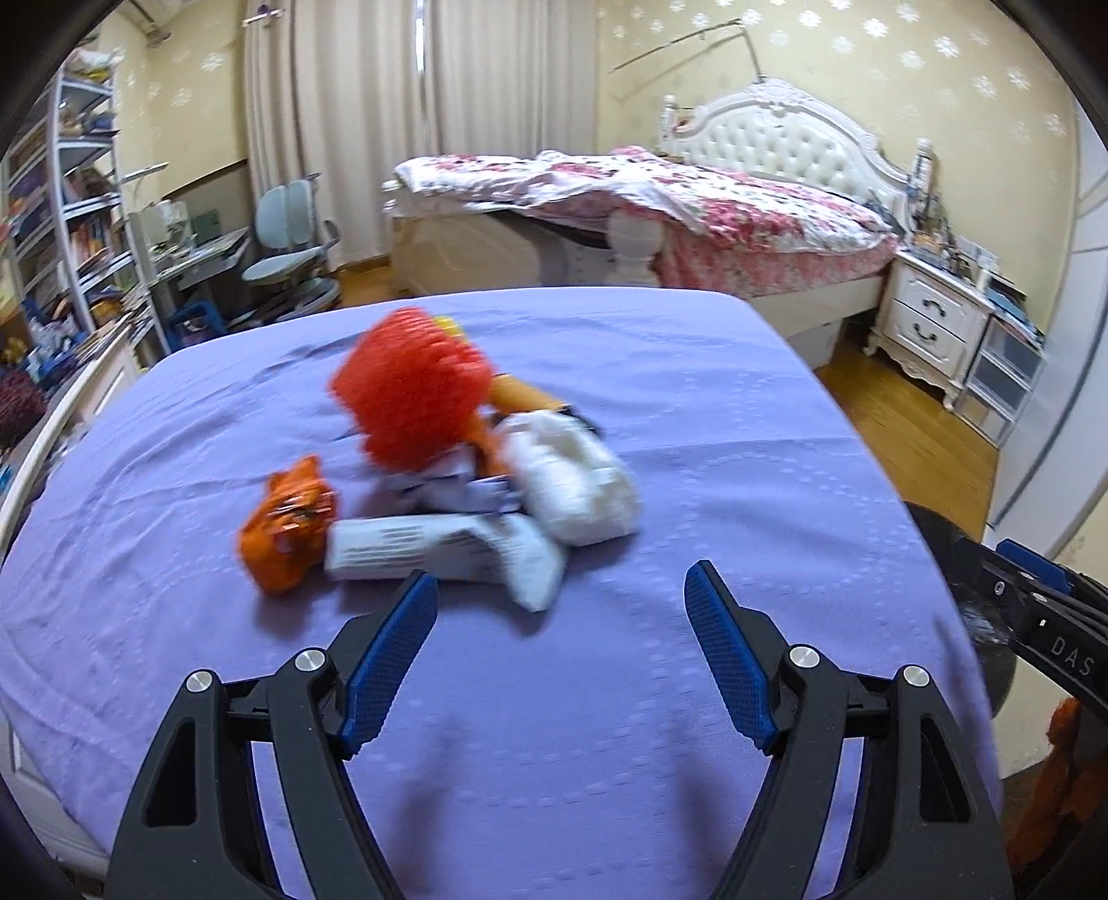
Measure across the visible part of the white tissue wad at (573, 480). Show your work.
True size ≈ 6.3 cm
Opposite edges: (541, 410), (602, 542)
Apparent size = sqrt((602 - 541)^2 + (542 - 410)^2) = 145 px
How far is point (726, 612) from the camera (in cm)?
8.8
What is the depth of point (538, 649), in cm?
14.7
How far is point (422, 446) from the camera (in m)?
0.178
